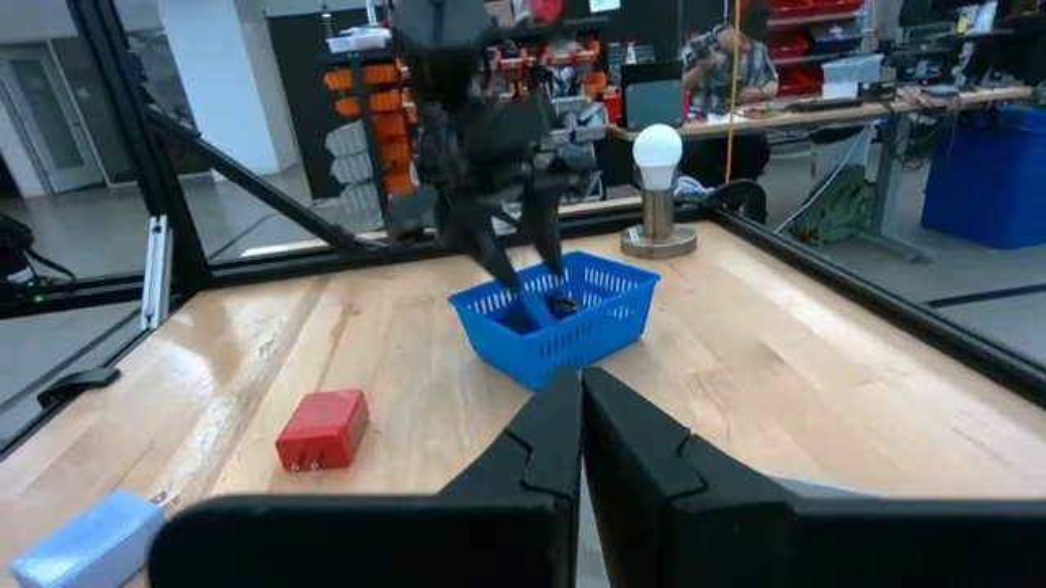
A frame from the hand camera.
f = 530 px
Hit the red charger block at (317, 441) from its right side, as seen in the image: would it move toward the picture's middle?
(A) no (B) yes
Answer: (A)
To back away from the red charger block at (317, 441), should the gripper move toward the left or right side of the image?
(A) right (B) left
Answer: (A)
